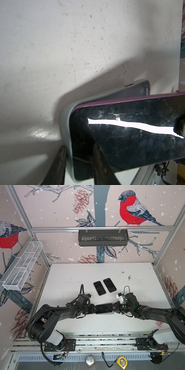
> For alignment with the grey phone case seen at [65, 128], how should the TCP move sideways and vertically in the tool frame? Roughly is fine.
left 0.01m; up 0.02m
